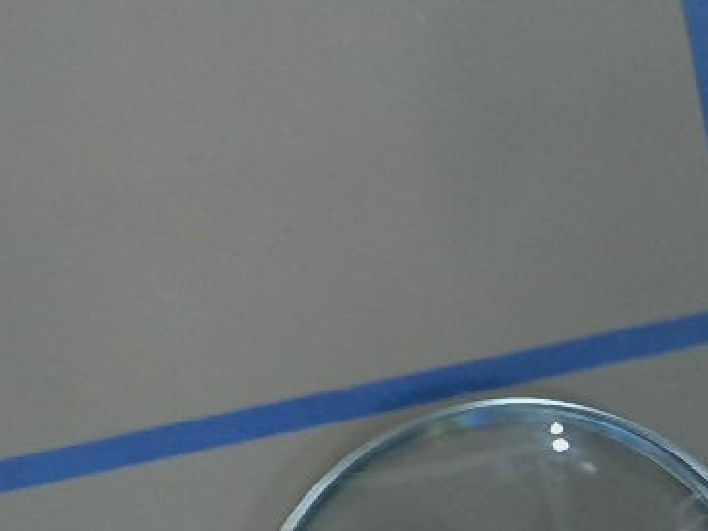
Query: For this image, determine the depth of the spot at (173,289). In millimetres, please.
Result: 274 mm
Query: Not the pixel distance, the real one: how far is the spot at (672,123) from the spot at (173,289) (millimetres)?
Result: 164 mm
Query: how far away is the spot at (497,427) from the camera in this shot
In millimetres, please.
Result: 287 mm
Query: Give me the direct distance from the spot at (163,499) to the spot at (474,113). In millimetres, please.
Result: 154 mm
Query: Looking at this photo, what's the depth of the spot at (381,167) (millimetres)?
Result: 281 mm
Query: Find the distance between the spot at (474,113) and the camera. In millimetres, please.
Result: 285 mm
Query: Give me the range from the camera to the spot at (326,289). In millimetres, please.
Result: 280 mm
